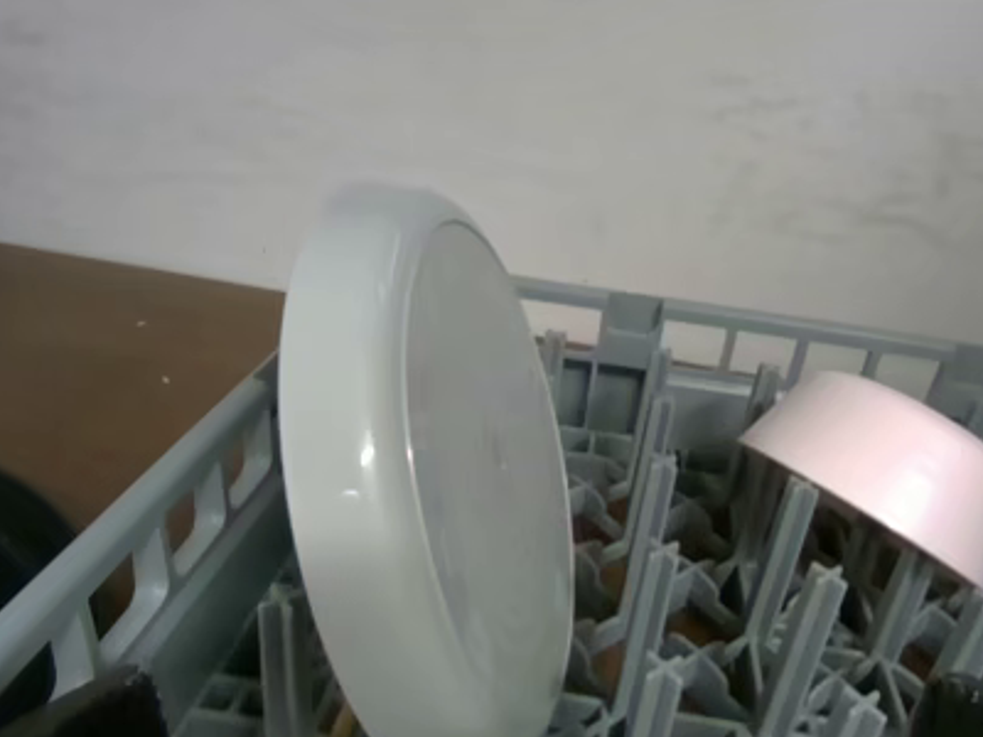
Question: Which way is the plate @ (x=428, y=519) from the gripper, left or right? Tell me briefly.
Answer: Horizontally, the plate @ (x=428, y=519) is offset from the gripper to the left.

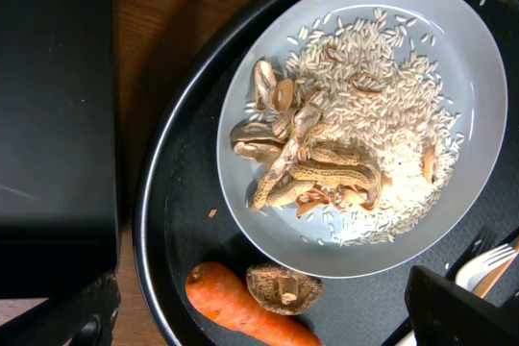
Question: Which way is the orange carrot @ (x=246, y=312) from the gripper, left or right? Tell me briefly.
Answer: Horizontally, the orange carrot @ (x=246, y=312) is offset from the gripper to the left.

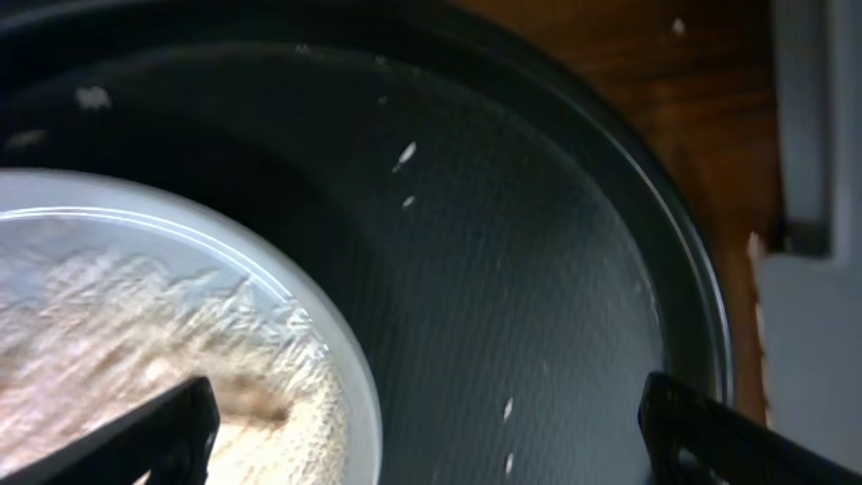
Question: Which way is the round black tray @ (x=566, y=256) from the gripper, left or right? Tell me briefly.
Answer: Horizontally, the round black tray @ (x=566, y=256) is offset from the gripper to the right.

